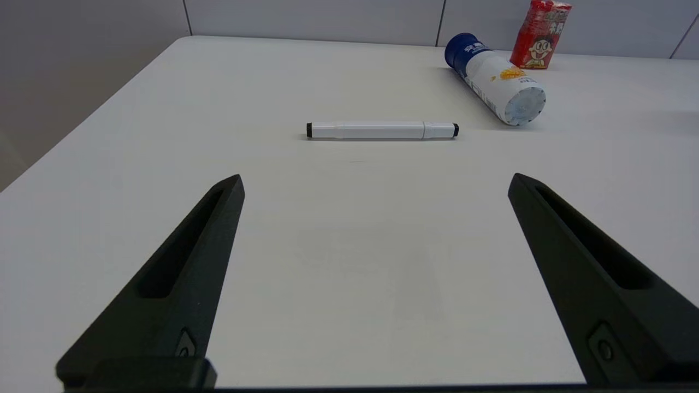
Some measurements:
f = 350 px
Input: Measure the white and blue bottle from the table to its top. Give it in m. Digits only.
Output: 0.048
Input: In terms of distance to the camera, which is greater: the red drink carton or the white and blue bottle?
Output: red drink carton
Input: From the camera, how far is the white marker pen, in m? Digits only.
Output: 0.336
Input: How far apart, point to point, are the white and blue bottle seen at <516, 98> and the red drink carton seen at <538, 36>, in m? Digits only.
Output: 0.213
